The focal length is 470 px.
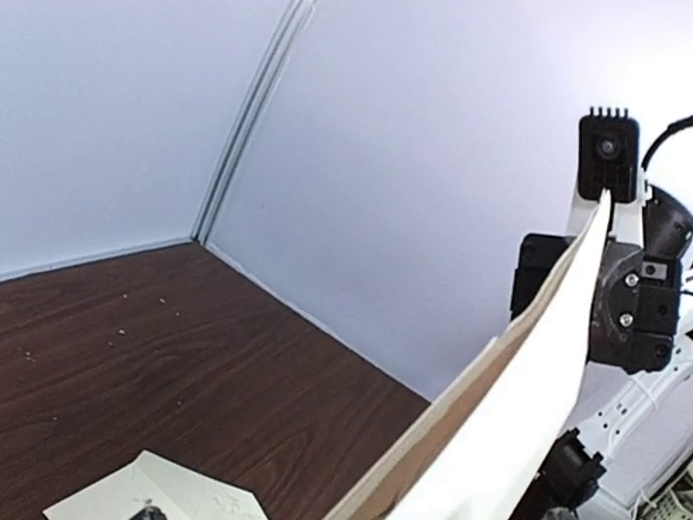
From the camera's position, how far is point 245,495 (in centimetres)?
42.4

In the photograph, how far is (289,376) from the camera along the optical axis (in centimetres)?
65.0

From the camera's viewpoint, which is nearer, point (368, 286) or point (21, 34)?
point (21, 34)

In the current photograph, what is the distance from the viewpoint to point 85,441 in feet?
1.273

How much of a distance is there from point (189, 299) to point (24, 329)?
0.905 ft

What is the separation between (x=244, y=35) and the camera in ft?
2.486

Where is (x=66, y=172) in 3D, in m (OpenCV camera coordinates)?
(-0.389, -0.128, 0.579)

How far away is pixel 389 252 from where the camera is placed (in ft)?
2.697

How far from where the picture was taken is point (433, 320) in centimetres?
80.5

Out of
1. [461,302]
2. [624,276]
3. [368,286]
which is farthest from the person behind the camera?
[368,286]

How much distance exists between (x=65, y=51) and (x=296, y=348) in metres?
0.539

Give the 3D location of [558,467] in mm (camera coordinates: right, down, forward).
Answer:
(266, 255, 513)

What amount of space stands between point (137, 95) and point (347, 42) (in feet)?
1.256

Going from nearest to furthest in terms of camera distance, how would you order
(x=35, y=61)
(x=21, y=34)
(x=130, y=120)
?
(x=21, y=34)
(x=35, y=61)
(x=130, y=120)

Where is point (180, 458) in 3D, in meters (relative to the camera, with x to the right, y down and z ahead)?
(-0.169, 0.199, 0.432)

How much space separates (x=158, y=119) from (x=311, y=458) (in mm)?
551

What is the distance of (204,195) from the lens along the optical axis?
2.986 feet

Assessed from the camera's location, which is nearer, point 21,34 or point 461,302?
point 21,34

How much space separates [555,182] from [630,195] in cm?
50.6

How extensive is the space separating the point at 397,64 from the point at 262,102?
0.882 ft

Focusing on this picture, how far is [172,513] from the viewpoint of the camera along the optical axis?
0.369 m

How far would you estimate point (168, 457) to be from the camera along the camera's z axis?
42.6 cm

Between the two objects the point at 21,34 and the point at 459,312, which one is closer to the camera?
the point at 21,34
